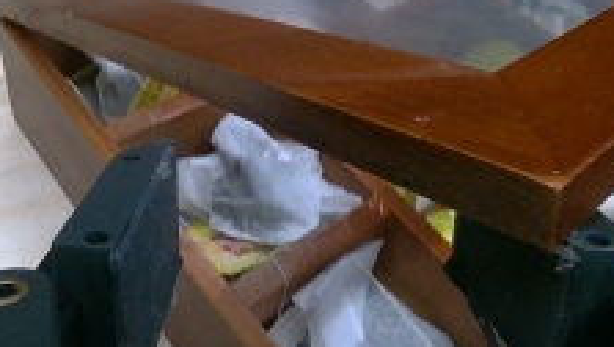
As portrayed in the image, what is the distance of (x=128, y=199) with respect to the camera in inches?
3.34

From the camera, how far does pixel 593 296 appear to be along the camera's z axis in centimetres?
7.3

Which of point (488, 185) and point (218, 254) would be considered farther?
point (218, 254)

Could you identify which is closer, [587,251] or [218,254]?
[587,251]

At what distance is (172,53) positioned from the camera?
115 mm

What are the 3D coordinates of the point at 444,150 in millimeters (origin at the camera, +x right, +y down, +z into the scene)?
(16, -3, 70)

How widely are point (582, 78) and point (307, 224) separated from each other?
0.097m

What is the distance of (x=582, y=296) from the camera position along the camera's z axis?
0.073 metres

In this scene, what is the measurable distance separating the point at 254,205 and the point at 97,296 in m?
0.099

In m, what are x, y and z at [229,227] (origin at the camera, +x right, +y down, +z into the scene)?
(-0.023, 0.016, 0.173)

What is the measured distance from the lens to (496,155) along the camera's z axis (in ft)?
0.222

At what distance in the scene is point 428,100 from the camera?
0.266 feet

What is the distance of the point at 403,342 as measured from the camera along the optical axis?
6.80 inches

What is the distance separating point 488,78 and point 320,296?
8.9cm

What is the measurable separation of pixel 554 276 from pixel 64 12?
5.81 inches

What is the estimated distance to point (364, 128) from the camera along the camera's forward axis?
0.078 m

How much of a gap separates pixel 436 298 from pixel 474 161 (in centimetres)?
11.8

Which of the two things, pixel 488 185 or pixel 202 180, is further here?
pixel 202 180

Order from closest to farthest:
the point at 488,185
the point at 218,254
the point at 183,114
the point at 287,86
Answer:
the point at 488,185, the point at 287,86, the point at 218,254, the point at 183,114

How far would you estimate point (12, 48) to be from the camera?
0.194 metres

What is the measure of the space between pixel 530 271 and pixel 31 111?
18.5 cm

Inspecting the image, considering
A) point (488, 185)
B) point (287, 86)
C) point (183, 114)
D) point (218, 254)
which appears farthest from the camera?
point (183, 114)

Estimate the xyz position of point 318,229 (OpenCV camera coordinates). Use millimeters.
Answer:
(3, 16, 170)
